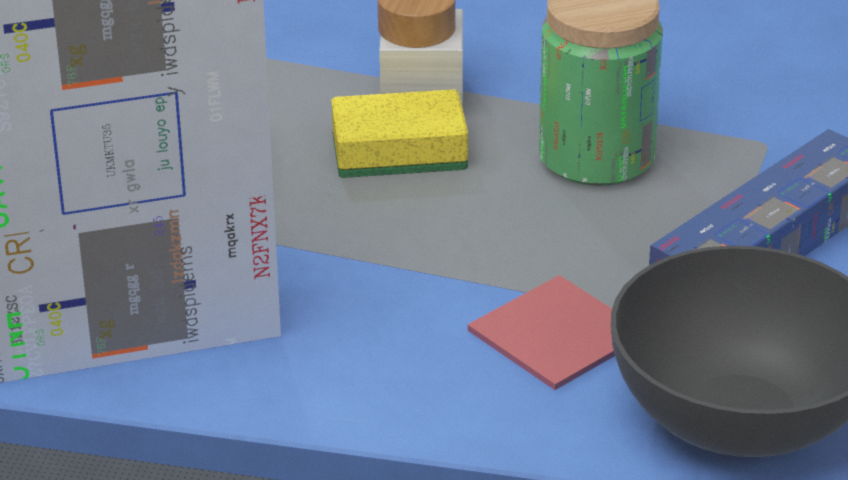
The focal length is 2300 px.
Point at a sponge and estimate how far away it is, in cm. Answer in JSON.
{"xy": [399, 133], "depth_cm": 151.0}
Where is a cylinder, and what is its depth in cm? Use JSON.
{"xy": [416, 21], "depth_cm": 153.8}
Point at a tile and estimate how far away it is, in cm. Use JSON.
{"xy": [550, 332], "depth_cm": 137.6}
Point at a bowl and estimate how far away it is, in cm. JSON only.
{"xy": [737, 348], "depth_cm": 135.4}
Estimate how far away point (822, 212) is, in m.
1.439
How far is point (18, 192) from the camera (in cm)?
127.8
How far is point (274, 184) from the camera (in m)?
1.517
